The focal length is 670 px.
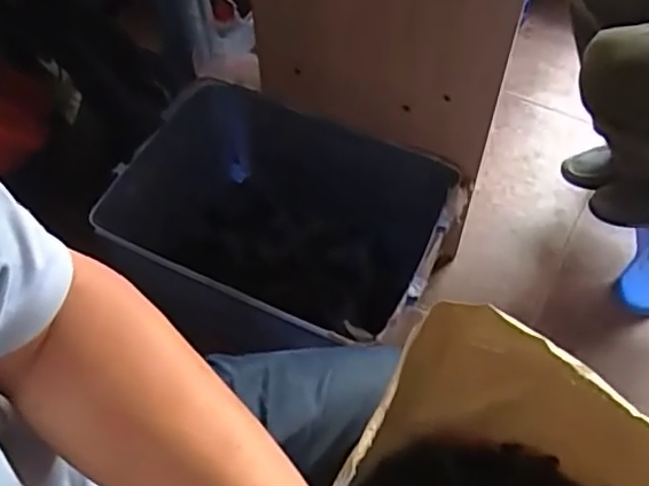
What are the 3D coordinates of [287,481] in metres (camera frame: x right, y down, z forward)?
(-0.017, 0.109, 0.306)

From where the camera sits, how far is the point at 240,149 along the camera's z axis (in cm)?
130.6

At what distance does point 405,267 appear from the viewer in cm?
124.3

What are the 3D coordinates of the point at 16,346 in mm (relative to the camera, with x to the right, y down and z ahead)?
(-152, 51, 331)

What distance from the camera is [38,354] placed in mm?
334

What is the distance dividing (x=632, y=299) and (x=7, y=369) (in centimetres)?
115.1

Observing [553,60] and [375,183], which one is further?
[553,60]

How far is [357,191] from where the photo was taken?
1.268 metres

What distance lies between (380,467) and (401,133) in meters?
0.579

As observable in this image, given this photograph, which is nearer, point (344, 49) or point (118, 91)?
point (344, 49)

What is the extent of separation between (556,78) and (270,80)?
0.773m

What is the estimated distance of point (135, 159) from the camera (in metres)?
1.086

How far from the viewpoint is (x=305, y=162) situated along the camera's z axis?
4.156ft

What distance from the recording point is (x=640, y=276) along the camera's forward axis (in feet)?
3.923

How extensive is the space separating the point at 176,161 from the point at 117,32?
0.376m

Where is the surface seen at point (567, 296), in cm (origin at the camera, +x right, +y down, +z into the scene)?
(47.2, 10.4, 130.5)

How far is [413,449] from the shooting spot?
0.667m

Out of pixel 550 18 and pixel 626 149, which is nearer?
pixel 626 149

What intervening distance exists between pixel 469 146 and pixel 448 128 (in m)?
0.044

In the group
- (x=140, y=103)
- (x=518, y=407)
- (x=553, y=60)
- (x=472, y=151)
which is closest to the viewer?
(x=518, y=407)

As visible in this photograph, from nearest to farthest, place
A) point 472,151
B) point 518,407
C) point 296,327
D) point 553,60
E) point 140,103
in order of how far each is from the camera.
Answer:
point 518,407 → point 296,327 → point 472,151 → point 140,103 → point 553,60

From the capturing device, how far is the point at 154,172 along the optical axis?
108.1 cm

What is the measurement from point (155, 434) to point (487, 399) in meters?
0.375
